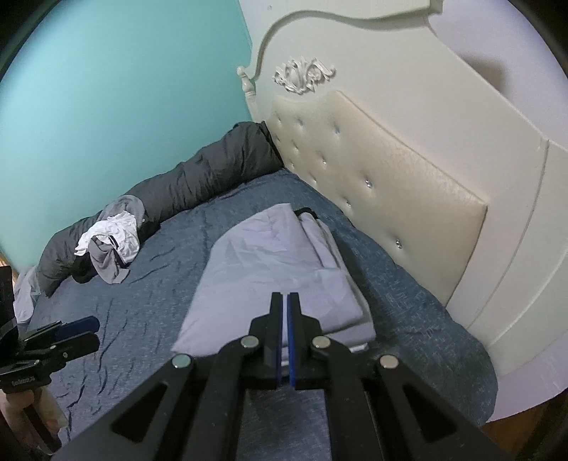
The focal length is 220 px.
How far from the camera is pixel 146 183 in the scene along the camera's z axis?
964 mm

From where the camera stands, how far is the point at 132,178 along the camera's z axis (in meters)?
1.018

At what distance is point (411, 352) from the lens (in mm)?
262

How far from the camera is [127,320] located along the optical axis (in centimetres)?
51.0

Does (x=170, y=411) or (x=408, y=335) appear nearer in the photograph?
(x=170, y=411)

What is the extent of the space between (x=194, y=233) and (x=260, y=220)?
43.9cm

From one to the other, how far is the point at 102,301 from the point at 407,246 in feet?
3.193

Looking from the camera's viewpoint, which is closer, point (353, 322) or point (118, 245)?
point (353, 322)

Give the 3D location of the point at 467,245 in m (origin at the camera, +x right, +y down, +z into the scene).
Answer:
(0.256, 0.001, 0.233)

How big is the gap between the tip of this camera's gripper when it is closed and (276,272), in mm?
168

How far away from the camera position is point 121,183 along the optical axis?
39.44 inches

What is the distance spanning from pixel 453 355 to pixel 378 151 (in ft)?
1.165

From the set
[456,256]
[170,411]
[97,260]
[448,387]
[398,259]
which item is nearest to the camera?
[170,411]

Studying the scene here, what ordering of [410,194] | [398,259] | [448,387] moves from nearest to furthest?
[448,387]
[410,194]
[398,259]

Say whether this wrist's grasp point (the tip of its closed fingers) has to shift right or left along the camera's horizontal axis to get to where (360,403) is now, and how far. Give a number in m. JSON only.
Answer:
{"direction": "right", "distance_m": 0.018}

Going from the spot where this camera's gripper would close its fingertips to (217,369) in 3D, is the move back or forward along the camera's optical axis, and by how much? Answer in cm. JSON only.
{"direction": "back", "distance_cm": 7.5}

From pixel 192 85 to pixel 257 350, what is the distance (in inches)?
50.82

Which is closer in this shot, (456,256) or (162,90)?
(456,256)

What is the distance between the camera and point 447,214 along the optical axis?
0.245 m

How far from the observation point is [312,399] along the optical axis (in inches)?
10.46

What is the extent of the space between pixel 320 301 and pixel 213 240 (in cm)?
54.4

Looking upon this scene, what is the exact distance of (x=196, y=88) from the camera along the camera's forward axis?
88.1 cm

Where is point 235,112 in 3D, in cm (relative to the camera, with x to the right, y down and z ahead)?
(-27.9, -73.8, 104.2)

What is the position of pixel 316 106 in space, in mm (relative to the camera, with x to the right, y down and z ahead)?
(71, -326, 438)

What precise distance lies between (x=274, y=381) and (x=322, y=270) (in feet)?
0.732

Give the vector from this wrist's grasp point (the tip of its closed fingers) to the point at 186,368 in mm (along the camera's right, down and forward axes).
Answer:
(-31, 0, -77)

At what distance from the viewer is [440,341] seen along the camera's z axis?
0.830ft
